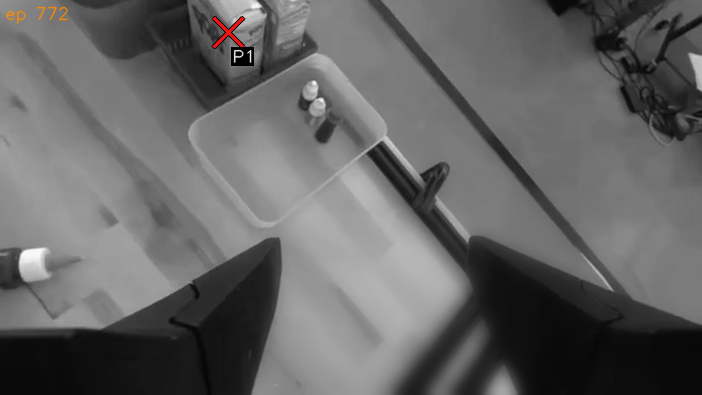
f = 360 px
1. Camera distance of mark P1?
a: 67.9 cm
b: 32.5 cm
b
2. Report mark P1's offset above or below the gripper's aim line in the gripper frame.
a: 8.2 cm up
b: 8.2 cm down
a
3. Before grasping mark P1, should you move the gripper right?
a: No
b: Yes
a
